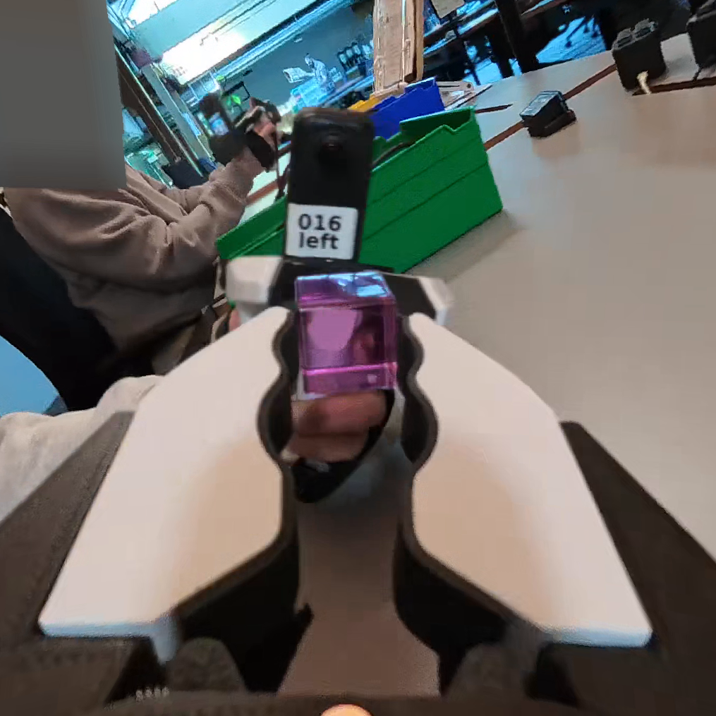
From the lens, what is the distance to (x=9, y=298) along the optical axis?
3.797ft

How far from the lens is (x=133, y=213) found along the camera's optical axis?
3.586 ft

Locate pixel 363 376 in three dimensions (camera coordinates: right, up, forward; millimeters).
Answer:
(1, -5, 142)

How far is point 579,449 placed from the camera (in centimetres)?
9.1

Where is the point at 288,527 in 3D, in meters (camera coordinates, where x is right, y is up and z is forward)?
(-0.009, -0.022, 0.075)

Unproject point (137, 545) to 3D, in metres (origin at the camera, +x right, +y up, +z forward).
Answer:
(-0.028, -0.024, 0.072)

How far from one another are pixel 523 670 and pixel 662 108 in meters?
0.64

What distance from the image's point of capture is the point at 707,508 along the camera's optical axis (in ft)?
0.66

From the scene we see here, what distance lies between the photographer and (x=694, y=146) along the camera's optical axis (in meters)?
0.46

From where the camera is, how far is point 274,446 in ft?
0.33

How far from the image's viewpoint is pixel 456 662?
0.08 m

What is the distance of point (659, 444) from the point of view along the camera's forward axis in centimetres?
23.4

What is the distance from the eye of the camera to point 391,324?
14.1 cm
